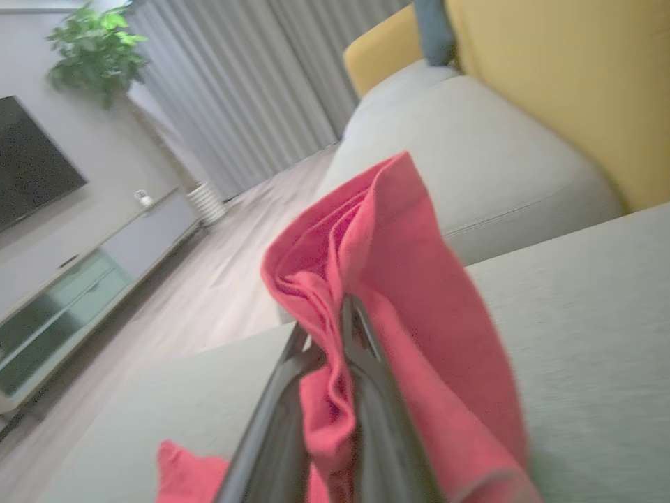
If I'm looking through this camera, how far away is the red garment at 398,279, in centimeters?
approximately 13.5 centimeters
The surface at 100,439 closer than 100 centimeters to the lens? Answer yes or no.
yes
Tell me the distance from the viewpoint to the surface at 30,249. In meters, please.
approximately 2.110 meters
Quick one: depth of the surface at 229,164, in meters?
approximately 3.993 meters
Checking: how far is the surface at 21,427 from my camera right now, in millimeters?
approximately 1658 millimeters
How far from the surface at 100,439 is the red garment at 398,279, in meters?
approximately 0.534 meters
